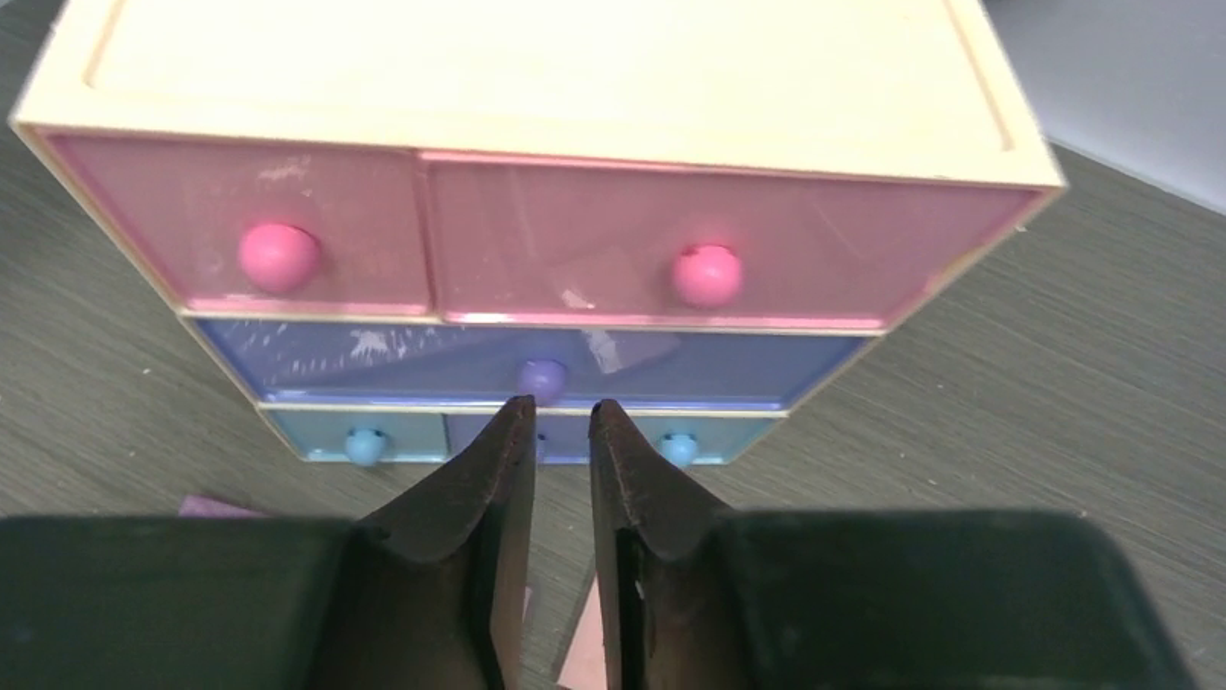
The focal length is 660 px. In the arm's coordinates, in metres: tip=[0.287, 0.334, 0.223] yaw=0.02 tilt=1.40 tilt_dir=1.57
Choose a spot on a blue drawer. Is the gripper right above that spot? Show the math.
Blue drawer: pixel (322, 363)
Going straight down, the gripper lands at: (522, 574)
Gap right in the picture ≈ -0.075 m
Gap up in the picture ≈ 0.046 m
Picture right, in the arm's axes = (cos(yaw), sin(yaw)) = (cos(0.02), sin(0.02)) = (1.000, 0.020)
Picture up, in the arm's axes = (-sin(yaw), cos(yaw)) = (-0.020, 1.000)
Move = gap right × picture right + gap up × picture up = -0.075 × (1.000, 0.020) + 0.046 × (-0.020, 1.000) = (-0.076, 0.044) m
Target = tip + move = (0.287, 0.334) + (-0.076, 0.044) = (0.211, 0.378) m
Distance to move = √((-0.076)² + 0.044²) = 0.088 m
Lined up (within 0.02 m)? 0.088 ≥ 0.02, so no
